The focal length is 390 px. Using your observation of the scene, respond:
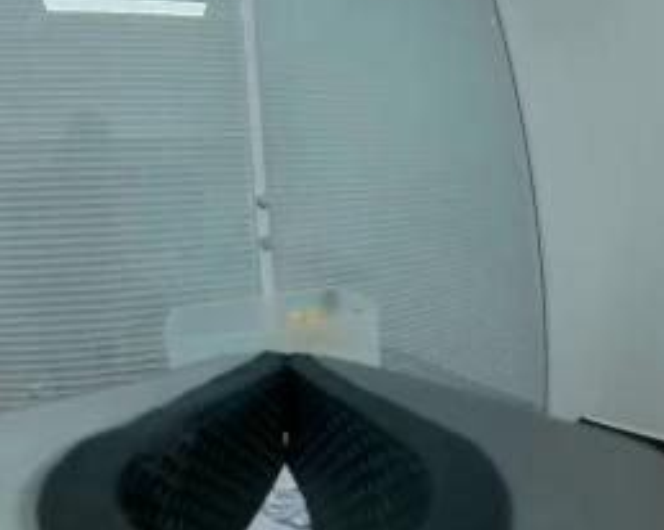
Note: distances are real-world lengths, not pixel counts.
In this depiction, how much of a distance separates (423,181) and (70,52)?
3.645 feet

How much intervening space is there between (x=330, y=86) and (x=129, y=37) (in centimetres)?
59.7

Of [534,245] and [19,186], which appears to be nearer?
[19,186]

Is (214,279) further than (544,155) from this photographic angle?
No

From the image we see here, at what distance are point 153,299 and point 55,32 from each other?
2.443 feet

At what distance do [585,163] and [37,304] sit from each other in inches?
73.70

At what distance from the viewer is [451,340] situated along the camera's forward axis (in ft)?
4.349

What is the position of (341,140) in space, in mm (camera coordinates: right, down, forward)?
(31, -362, 1098)

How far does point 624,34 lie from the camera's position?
1.146 meters

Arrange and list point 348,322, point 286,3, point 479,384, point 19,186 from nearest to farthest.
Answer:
point 348,322 < point 19,186 < point 286,3 < point 479,384

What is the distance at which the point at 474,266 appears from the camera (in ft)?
4.452

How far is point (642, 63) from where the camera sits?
1.125 m

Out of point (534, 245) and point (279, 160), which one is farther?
point (534, 245)

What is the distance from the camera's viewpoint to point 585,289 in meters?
1.463

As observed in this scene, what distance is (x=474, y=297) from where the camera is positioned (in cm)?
136.4

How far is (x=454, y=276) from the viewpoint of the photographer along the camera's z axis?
1316 millimetres

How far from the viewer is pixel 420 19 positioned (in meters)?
1.212

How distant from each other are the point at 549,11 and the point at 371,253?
1.361m

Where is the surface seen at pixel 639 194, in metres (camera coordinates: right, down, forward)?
(1.136, -0.197, 1.246)

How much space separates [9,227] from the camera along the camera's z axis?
74.2 cm

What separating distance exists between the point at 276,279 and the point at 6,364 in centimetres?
71.3

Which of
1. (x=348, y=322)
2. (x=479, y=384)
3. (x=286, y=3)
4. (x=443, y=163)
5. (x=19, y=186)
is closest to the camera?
(x=348, y=322)

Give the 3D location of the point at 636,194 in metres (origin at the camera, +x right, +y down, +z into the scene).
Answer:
(1.130, -0.199, 1.254)
